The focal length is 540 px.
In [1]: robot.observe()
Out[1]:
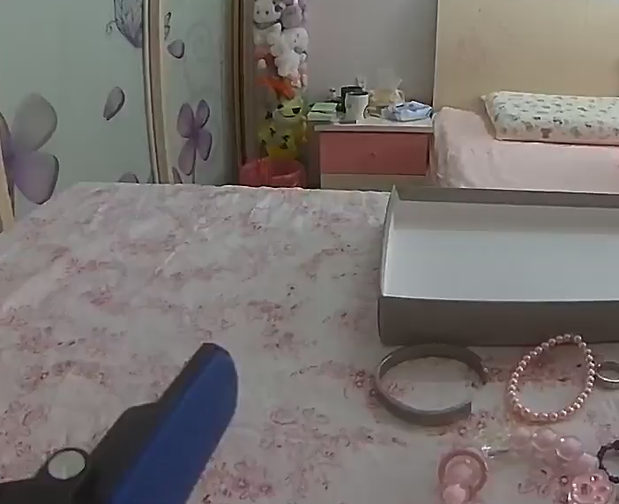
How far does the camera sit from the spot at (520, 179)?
~149.5 cm.
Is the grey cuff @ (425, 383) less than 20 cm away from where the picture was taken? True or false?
False.
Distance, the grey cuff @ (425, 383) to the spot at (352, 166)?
~189.0 cm.
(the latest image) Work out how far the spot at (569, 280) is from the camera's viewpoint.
~38.9 cm.
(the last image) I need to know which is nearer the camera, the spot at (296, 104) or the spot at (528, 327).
The spot at (528, 327).
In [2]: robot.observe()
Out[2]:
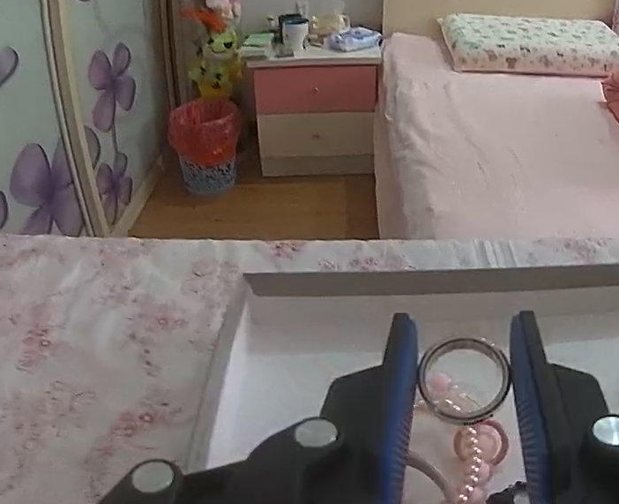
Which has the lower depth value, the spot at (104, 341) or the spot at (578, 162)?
The spot at (104, 341).
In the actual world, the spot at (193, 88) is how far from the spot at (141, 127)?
~33.2 cm.
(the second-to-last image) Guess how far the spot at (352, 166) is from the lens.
~214.5 cm.
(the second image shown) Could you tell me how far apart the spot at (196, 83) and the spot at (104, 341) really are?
~187.3 cm.
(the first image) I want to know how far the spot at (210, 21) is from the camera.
~197.9 cm.
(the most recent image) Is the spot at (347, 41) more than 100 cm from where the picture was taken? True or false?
True.
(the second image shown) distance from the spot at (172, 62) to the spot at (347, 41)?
~76.3 cm.
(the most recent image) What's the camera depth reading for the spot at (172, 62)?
~210.8 cm.
